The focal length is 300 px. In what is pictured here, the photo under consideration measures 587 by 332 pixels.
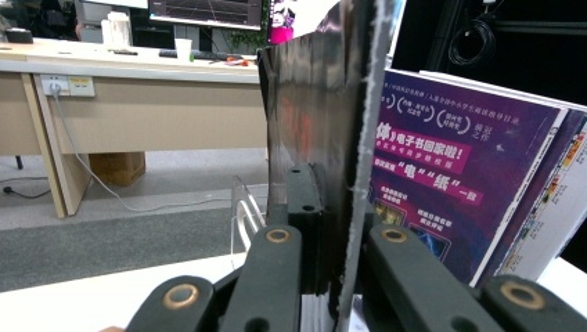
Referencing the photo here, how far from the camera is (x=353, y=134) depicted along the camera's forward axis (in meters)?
0.061

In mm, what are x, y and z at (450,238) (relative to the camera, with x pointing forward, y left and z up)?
(244, -129, -59)

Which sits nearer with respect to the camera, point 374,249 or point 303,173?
point 374,249

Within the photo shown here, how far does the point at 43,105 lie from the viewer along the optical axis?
46.95 inches

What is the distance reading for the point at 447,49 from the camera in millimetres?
1278

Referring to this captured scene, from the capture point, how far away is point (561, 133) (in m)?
0.184

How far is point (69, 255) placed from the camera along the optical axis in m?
1.220

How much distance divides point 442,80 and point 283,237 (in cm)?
23.0

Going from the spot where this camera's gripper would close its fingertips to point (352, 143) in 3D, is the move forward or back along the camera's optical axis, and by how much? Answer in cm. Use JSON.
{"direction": "back", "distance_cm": 5.2}

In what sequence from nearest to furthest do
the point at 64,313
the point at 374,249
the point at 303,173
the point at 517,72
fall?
the point at 374,249 < the point at 303,173 < the point at 64,313 < the point at 517,72

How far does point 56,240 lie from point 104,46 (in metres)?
0.940

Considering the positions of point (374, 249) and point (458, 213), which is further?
point (458, 213)

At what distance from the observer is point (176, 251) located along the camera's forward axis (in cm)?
132.3

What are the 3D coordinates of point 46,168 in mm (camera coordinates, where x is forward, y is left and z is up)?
(1297, 1075, -8)

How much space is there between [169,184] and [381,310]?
190.6cm

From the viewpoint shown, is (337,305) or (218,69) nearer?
(337,305)

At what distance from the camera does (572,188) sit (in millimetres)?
237

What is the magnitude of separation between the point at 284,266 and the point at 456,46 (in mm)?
1456

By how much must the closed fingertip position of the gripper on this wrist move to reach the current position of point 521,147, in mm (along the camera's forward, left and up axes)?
(83, -141, 20)

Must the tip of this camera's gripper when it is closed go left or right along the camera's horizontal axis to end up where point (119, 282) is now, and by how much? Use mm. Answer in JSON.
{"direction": "left", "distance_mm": 222}

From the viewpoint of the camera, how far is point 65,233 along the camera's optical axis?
1.326 meters

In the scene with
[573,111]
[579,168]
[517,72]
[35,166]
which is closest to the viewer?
[573,111]

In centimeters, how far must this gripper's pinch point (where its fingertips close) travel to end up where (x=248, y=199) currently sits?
17.2

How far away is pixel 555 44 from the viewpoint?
1026mm

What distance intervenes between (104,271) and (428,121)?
1.333 metres

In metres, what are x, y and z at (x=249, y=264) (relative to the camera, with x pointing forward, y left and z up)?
(0.062, 0.009, -0.020)

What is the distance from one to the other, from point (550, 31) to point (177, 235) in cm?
168.4
